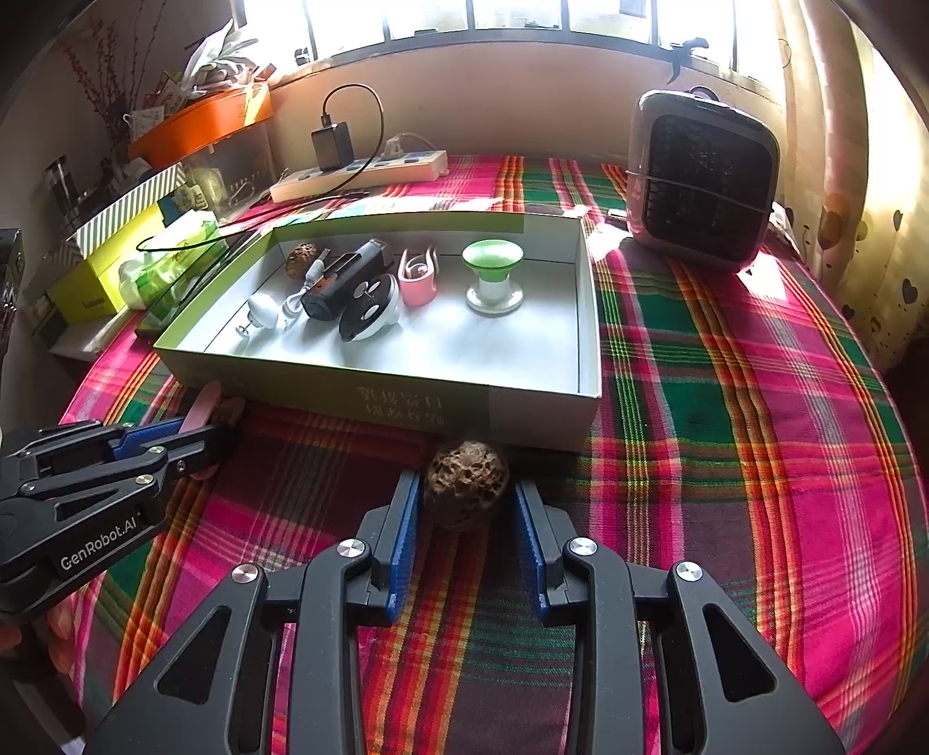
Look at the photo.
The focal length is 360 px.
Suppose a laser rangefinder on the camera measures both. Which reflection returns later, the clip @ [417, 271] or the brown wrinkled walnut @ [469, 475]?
the clip
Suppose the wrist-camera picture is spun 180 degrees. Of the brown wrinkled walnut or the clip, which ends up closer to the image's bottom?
the clip
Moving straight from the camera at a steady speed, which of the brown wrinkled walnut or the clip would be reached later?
the clip
